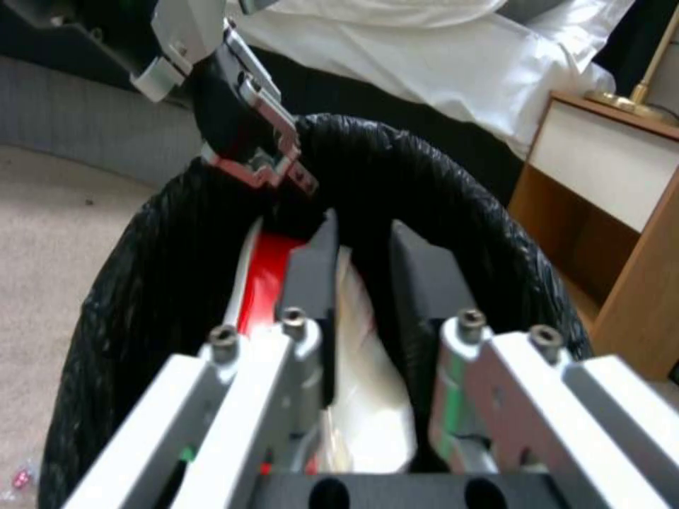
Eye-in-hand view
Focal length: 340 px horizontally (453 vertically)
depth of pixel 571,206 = 109.5 centimetres
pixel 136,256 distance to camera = 17.4 centimetres
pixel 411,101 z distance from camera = 82.9 centimetres
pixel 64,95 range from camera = 75.6 centimetres
